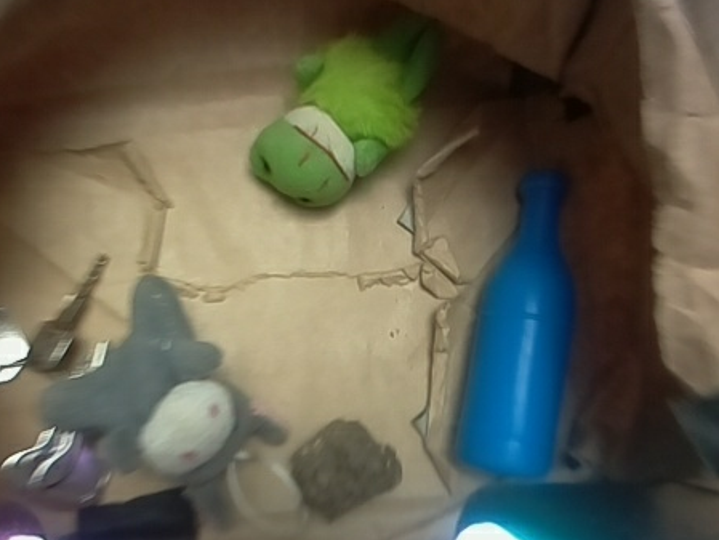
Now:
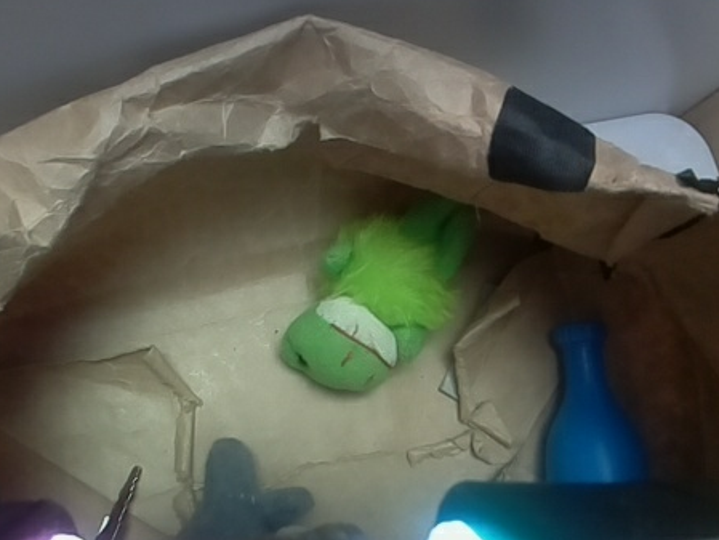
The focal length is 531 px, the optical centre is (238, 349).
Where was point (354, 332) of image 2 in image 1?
[313, 133]
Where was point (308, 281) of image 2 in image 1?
[285, 102]
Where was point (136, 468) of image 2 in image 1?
[104, 256]
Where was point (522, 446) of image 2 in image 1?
[470, 284]
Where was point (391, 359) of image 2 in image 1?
[347, 168]
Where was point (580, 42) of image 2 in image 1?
out of view
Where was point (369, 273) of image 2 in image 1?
[335, 81]
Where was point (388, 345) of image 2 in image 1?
[345, 152]
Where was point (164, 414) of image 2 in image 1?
[136, 210]
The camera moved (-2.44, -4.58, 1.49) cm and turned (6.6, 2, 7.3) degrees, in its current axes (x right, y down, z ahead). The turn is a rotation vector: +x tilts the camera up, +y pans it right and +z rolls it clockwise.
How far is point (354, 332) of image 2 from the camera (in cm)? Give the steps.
In image 1: (313, 133)
Lens distortion: small
With the camera's turn undone = (313, 133) rotated by (-6.6, -2, -7.3) degrees = (269, 196)
Parallax in y = 196 - 332 = -136 px
Pixels from centre = 196 - 349 = -153 px
Depth = (focal length × move down - pixels from centre × move ahead) / parallax = (531 × (-4.58) - (-153) × 1.49) / (-136) = (-2431.98 - (-227.97)) / (-136) = -2204.01 / (-136) = 16.2 cm
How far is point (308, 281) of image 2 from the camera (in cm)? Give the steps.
In image 1: (285, 102)
Lens distortion: small
With the camera's turn undone = (285, 102) rotated by (-6.6, -2, -7.3) degrees = (238, 171)
Parallax in y = 171 - 281 = -110 px
Pixels from centre = 171 - 349 = -178 px
Depth = (focal length × move down - pixels from centre × move ahead) / parallax = (531 × (-4.58) - (-178) × 1.49) / (-110) = (-2431.98 - (-265.22)) / (-110) = -2166.76 / (-110) = 19.7 cm
